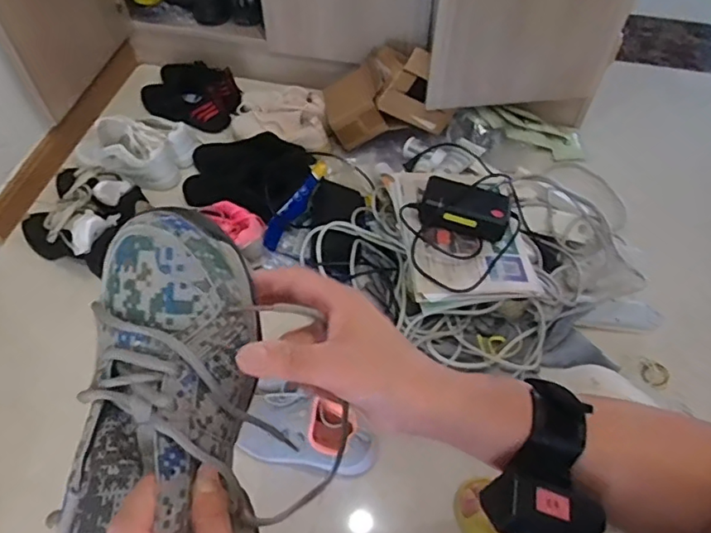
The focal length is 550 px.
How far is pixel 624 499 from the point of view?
34.2cm

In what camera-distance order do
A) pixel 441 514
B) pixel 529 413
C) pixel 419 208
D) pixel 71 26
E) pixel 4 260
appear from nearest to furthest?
pixel 529 413, pixel 441 514, pixel 419 208, pixel 4 260, pixel 71 26

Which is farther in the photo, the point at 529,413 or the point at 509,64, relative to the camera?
the point at 509,64

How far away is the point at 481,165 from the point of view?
1.178 meters

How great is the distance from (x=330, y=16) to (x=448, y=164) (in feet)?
1.405

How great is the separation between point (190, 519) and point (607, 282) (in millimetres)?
950

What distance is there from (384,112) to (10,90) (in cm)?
74.8

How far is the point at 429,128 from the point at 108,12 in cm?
82.9

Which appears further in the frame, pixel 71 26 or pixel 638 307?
pixel 71 26

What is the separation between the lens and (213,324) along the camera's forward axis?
1.001 ft

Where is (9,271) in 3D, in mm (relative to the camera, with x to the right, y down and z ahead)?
(-671, 9, 1072)

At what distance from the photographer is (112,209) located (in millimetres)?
1096

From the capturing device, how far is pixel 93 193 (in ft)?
3.576

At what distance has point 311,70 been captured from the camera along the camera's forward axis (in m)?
1.373

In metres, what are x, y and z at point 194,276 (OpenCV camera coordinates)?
(-0.087, 0.006, 0.298)

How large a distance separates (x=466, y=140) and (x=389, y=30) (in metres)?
0.302

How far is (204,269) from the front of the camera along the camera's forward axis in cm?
29.9

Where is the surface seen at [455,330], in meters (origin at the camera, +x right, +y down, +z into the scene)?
(0.173, 0.110, 0.953)

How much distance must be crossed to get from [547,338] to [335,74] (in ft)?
2.671

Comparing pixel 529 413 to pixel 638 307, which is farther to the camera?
pixel 638 307

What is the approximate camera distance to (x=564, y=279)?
1.068 metres

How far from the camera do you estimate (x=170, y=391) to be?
0.957 ft

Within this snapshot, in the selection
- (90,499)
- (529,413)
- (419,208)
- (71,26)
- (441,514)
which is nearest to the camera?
(90,499)
